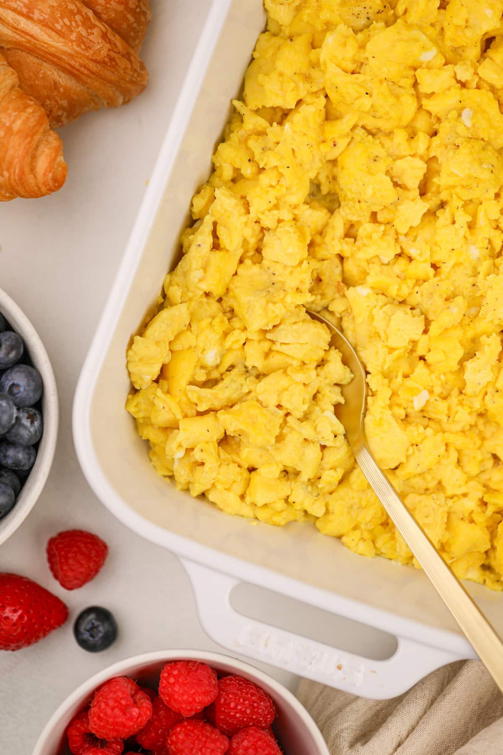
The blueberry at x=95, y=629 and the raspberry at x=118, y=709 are 0.045 meters apart.
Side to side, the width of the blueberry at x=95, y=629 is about 0.015 meters.
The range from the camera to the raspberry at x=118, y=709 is 0.342 meters.
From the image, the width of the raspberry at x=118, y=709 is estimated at 0.019 meters.
